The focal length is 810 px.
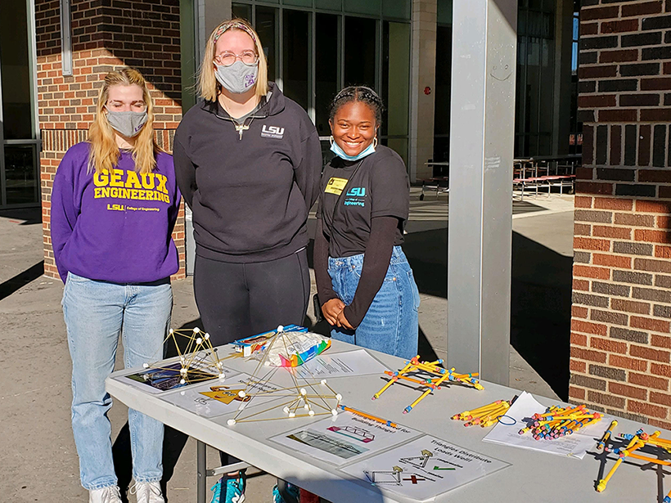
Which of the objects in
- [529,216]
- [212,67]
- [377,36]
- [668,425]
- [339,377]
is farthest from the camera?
[377,36]

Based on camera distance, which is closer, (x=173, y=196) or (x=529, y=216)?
(x=173, y=196)

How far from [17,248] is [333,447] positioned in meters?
10.4

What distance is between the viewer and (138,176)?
11.8 feet

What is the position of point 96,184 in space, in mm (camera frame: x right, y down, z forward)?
(-1045, -294, 3529)

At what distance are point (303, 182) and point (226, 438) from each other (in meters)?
1.54

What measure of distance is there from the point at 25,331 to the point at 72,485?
11.0ft

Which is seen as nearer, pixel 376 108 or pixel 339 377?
pixel 339 377

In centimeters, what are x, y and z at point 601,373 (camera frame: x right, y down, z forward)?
(155, 71, 468)

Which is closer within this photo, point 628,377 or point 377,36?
point 628,377

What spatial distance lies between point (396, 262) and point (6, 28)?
51.5 feet

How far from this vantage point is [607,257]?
4.58 metres

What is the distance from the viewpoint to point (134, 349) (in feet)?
12.1

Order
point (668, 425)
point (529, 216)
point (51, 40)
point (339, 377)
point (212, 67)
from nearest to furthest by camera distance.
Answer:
1. point (339, 377)
2. point (212, 67)
3. point (668, 425)
4. point (51, 40)
5. point (529, 216)

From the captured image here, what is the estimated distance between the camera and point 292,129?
138 inches

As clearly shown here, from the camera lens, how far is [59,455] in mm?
4602

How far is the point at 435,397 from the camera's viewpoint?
268 cm

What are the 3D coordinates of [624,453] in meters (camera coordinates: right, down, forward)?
(0.77, 0.54, 2.15)

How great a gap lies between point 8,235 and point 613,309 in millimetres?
10808

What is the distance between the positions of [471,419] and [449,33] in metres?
21.8

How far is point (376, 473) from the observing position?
2096mm

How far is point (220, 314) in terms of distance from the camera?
3527 millimetres

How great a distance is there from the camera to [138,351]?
3.68m
